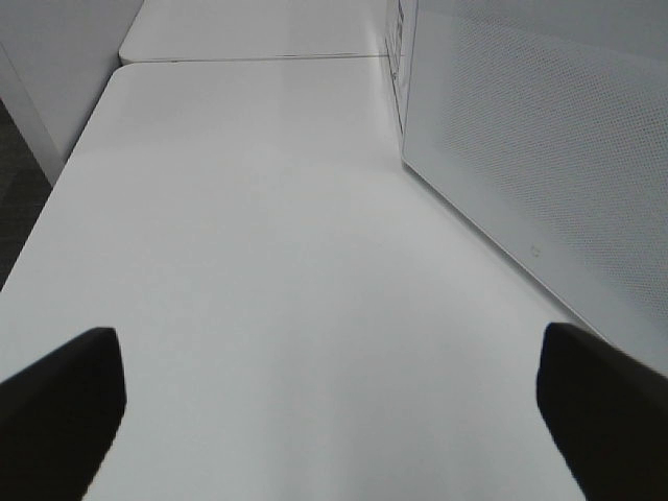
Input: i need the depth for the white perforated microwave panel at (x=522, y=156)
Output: The white perforated microwave panel at (x=522, y=156) sits about 33.3 cm away.
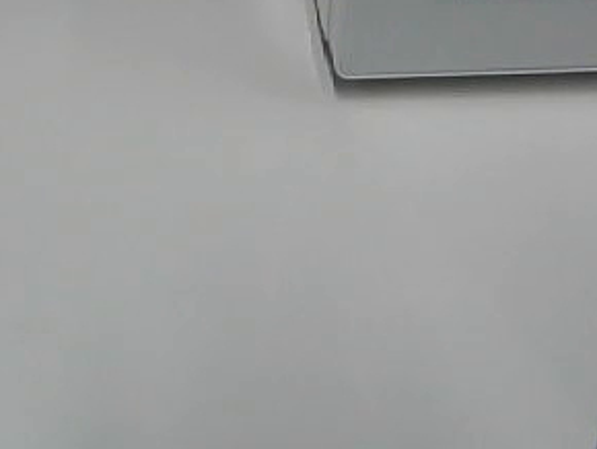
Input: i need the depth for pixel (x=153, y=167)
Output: Pixel (x=153, y=167) sits about 46.4 cm away.
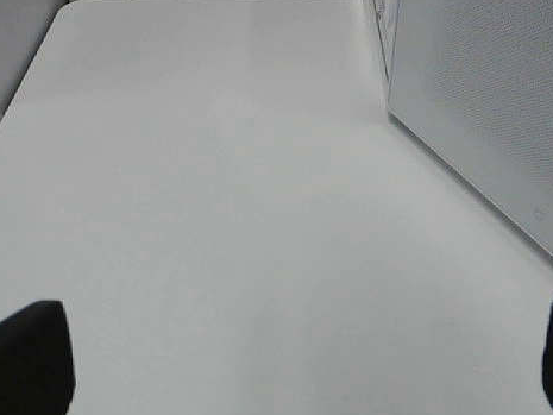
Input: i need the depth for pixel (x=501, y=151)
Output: Pixel (x=501, y=151) sits about 36.2 cm away.
